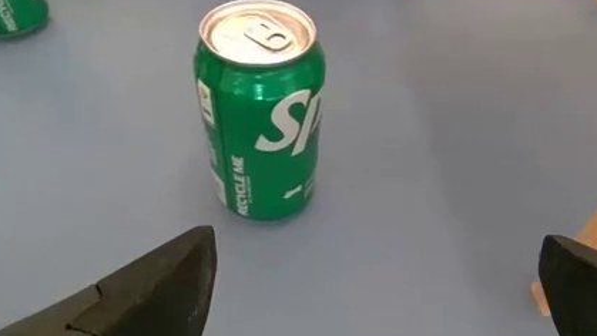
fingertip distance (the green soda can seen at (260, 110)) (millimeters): 128
